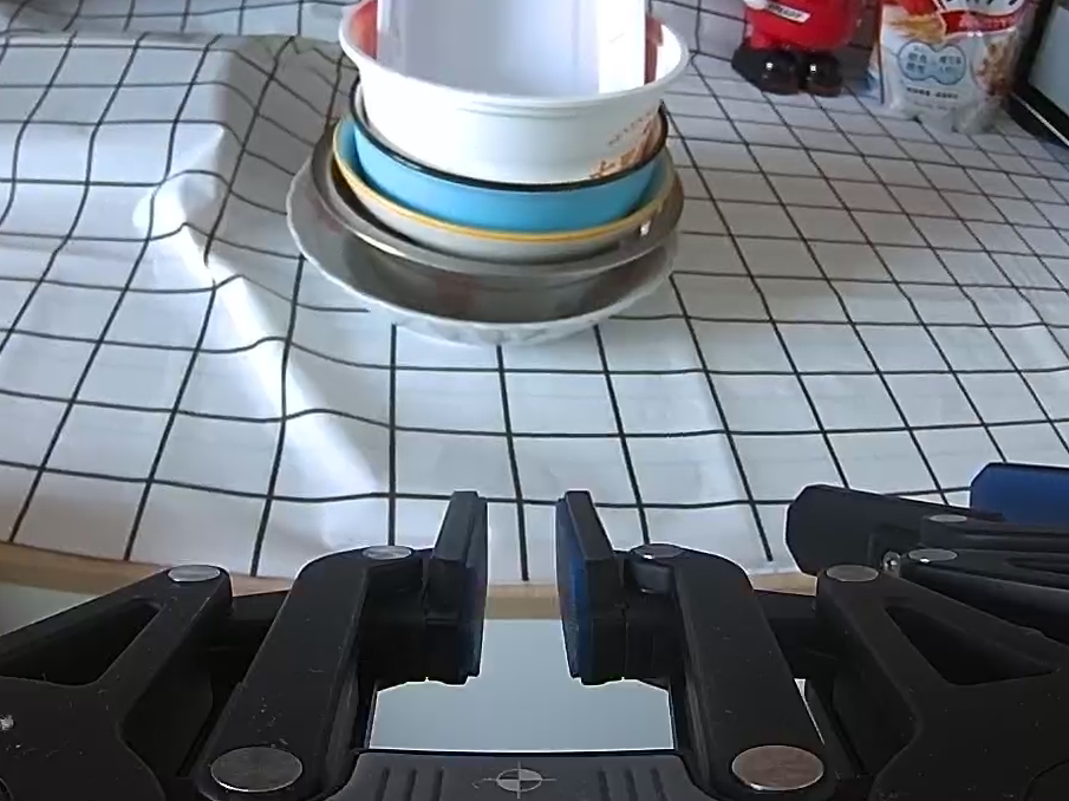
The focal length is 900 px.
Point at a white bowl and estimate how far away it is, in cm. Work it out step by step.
Pixel: (509, 139)
Endpoints: (360, 86), (658, 108)
Apparent span = sqrt((658 - 360)^2 + (108 - 86)^2) = 299 px
True span ≈ 12.0 cm
Distance from the camera = focal length * true span / apparent span = 900 * 12.0 / 299 = 36.1 cm
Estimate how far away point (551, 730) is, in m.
0.30
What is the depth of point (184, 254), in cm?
41.3
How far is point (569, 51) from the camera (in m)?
0.41
